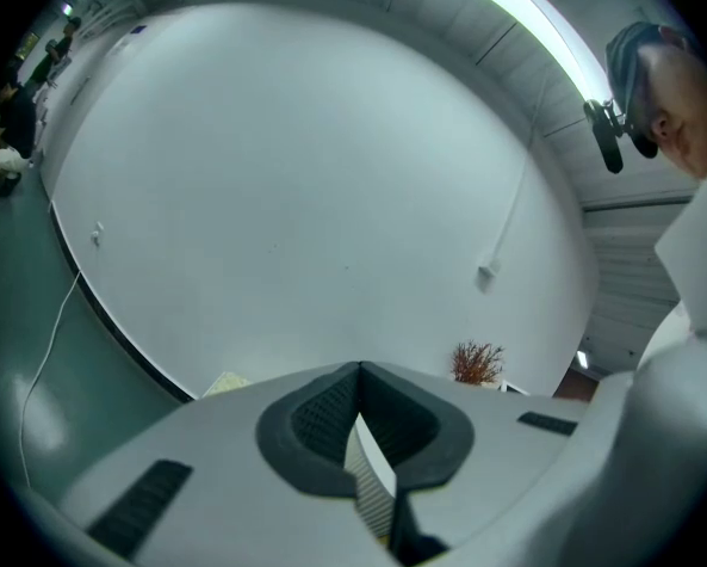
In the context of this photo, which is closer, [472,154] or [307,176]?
[307,176]

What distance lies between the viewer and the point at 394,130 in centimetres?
54.3

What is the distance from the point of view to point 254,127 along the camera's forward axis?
0.47 metres

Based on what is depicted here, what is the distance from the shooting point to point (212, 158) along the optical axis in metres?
0.47

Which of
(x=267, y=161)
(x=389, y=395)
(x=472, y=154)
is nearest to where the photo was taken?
(x=389, y=395)

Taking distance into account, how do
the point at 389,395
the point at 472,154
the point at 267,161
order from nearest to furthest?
the point at 389,395
the point at 267,161
the point at 472,154

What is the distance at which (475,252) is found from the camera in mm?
666

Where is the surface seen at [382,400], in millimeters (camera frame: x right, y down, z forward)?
(15, 63, 87)

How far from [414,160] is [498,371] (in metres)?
0.89

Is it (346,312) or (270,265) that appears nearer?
(270,265)

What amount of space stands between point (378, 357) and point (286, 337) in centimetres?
34.8

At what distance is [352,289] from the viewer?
61.4 cm

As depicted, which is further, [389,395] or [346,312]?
[346,312]

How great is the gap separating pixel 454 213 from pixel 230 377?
1046mm

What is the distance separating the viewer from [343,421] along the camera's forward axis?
0.09 metres

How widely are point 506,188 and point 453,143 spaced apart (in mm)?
350

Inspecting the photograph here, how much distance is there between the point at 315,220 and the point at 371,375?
55.1 centimetres

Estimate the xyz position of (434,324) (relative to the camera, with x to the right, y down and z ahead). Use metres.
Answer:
(0.326, 0.166, 0.681)

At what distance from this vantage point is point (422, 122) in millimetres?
548

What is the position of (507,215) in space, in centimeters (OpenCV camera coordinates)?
(73.6, -31.9, 66.7)

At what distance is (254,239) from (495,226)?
3.231 feet

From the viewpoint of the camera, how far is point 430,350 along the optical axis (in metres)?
0.70

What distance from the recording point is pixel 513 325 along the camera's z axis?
0.76 metres
